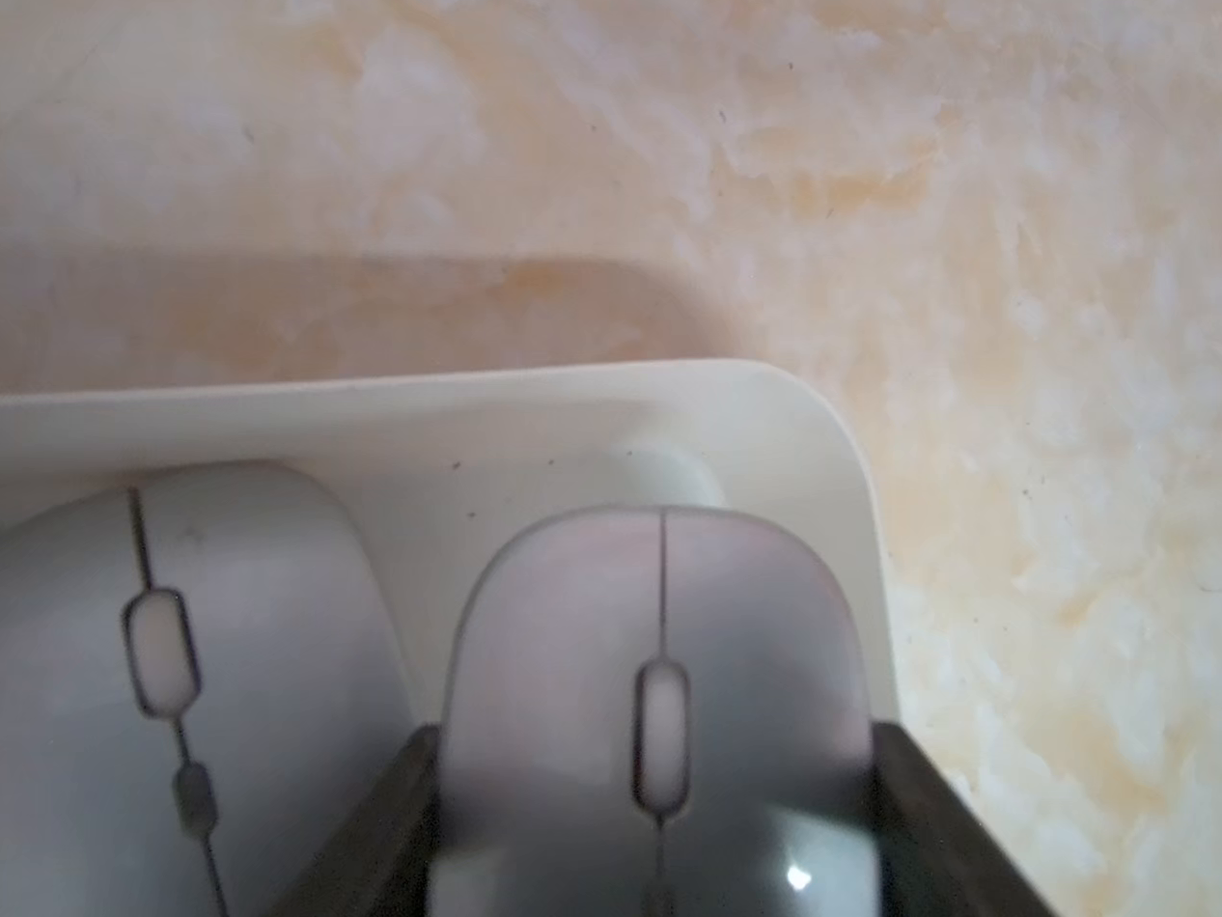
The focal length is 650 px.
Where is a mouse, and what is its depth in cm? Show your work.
Location: (655, 728)
Edge pixels: (440, 745), (871, 745)
Apparent size = 871 - 440 = 431 px
Physical size ~ 5.4 cm
Depth = focal length * physical size / apparent size = 650 * 5.4 / 431 = 8.1 cm
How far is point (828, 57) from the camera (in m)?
0.187
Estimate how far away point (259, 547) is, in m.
0.097
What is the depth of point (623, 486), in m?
0.141
